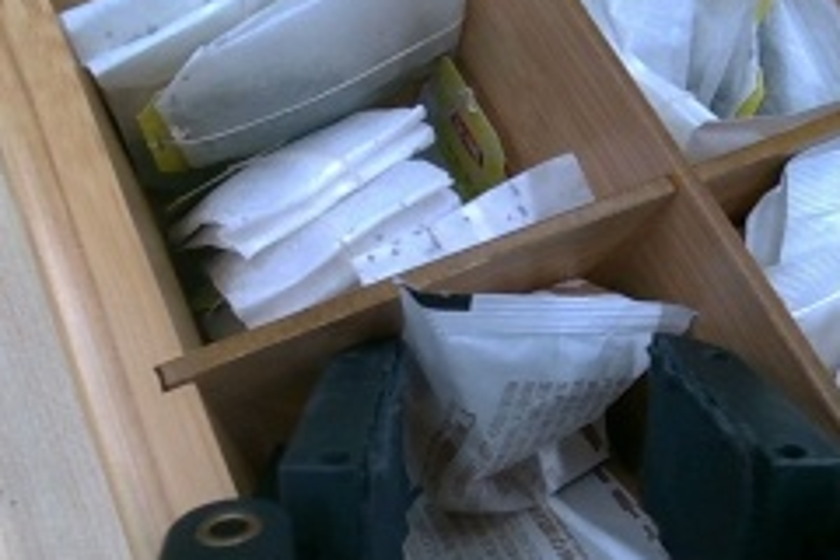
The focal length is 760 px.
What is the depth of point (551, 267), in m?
0.09
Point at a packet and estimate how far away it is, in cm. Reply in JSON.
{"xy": [530, 362], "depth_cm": 8.9}
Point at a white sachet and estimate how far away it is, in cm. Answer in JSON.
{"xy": [288, 183], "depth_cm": 12.1}
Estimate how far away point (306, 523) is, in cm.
6.8
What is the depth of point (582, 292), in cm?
11.5
